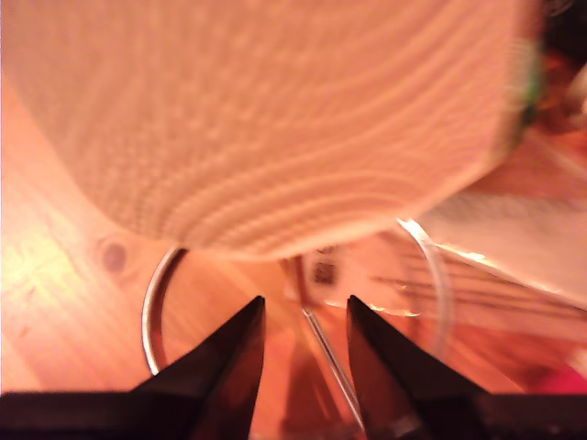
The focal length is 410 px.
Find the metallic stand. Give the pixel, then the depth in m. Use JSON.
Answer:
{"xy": [148, 313], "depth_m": 0.193}

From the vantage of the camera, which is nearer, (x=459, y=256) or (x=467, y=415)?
(x=467, y=415)

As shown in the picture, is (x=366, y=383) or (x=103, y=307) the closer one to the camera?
(x=366, y=383)

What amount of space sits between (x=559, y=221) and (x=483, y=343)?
0.327 feet

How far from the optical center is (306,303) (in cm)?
20.2

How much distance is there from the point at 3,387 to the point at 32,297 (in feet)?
0.133

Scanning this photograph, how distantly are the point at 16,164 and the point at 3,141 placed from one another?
23mm

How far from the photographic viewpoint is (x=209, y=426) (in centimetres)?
7.8

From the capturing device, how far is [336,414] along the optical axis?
17.3cm

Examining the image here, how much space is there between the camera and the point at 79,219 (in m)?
0.221

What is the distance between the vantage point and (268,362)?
0.602 feet

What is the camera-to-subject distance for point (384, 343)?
3.85 inches

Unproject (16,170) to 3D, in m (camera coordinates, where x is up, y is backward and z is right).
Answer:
(0.030, -0.237, -0.161)

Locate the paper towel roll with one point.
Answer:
[258, 120]

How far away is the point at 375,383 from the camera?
9.9 centimetres

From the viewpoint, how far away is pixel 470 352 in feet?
0.634

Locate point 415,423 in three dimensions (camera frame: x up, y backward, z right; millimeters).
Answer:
(-37, -76, 21)

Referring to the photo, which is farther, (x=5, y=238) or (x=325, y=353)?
(x=5, y=238)

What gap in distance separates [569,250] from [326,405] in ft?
0.531
